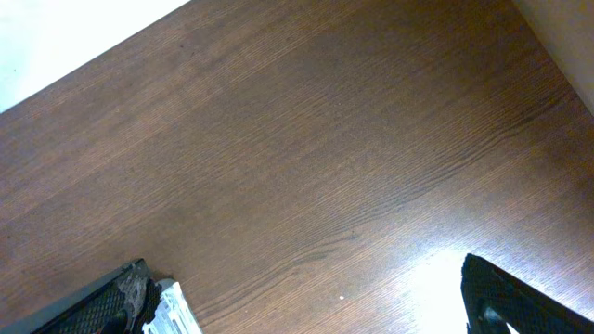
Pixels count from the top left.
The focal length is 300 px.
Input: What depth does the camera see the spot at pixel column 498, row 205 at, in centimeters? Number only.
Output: 41.3
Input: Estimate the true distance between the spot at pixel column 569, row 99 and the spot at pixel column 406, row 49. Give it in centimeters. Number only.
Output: 24.0
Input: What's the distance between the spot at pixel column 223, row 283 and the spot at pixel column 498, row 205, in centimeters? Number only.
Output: 39.6
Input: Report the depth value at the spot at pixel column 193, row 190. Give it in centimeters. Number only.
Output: 42.6
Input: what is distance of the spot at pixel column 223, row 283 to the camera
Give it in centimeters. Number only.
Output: 41.5
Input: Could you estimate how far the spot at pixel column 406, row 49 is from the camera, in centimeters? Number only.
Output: 43.6
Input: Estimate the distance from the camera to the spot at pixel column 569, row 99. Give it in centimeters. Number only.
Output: 42.3
